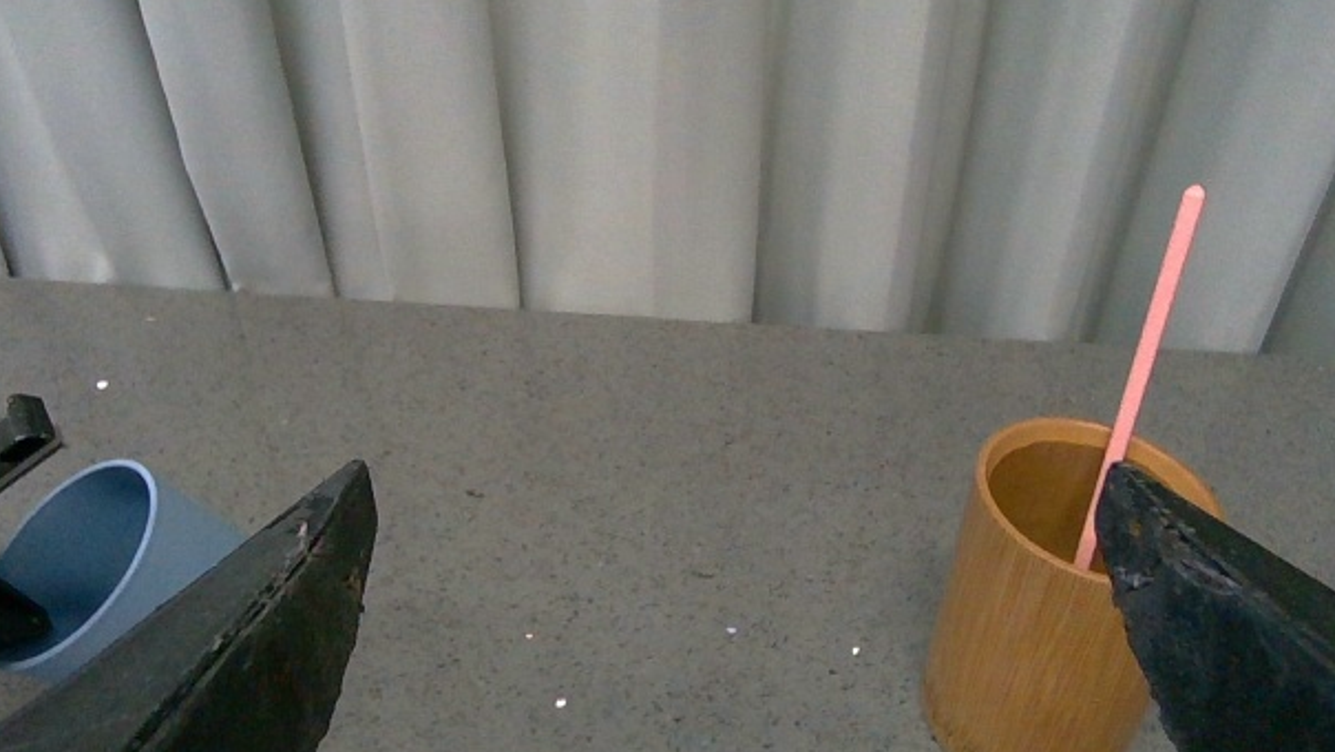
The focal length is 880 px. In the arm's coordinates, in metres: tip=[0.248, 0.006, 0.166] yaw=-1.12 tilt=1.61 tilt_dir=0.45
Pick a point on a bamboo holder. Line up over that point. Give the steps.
Bamboo holder: at (1035, 686)
Spot straight below the gripper: below the image
Offset right in the image ~ 0.122 m
Offset up in the image ~ 0.129 m
Image right, in the arm's axes = (cos(yaw), sin(yaw)) = (cos(-1.12), sin(-1.12)) = (0.436, -0.900)
Image up, in the arm's axes = (-sin(yaw), cos(yaw)) = (0.900, 0.436)
Move = offset right * image right + offset up * image up = 0.122 * (0.436, -0.900) + 0.129 * (0.900, 0.436) = (0.169, -0.054) m
Target = tip + move = (0.248, 0.006) + (0.169, -0.054) = (0.417, -0.048) m
Distance to move = sqrt(0.169**2 + (-0.054)**2) = 0.177 m
Lined up before moving (within 0.02 m)? 0.177 >= 0.02, so no
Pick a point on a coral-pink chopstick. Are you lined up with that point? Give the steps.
Coral-pink chopstick: at (1192, 200)
Spot straight below the gripper: below the image
Offset right in the image ~ 0.188 m
Offset up in the image ~ 0.219 m
Image right, in the arm's axes = (cos(yaw), sin(yaw)) = (cos(-1.12), sin(-1.12)) = (0.436, -0.900)
Image up, in the arm's axes = (-sin(yaw), cos(yaw)) = (0.900, 0.436)
Move = offset right * image right + offset up * image up = 0.188 * (0.436, -0.900) + 0.219 * (0.900, 0.436) = (0.279, -0.074) m
Target = tip + move = (0.248, 0.006) + (0.279, -0.074) = (0.527, -0.068) m
Distance to move = sqrt(0.279**2 + (-0.074)**2) = 0.289 m
Lined up (within 0.02 m)? 0.289 >= 0.02, so no
